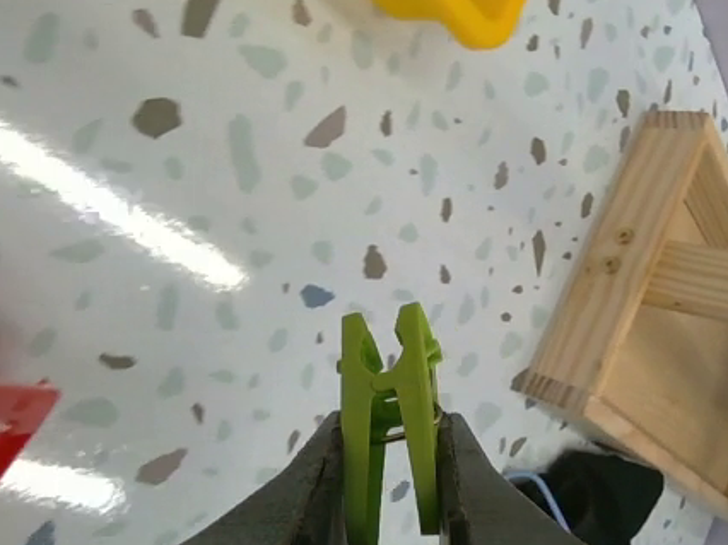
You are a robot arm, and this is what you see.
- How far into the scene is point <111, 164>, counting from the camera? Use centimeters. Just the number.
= 25.7
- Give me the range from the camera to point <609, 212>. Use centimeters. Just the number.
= 47.6
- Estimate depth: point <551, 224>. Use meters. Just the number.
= 0.445
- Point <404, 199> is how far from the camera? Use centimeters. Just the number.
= 35.5
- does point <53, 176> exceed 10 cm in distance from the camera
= Yes
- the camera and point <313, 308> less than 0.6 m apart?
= Yes
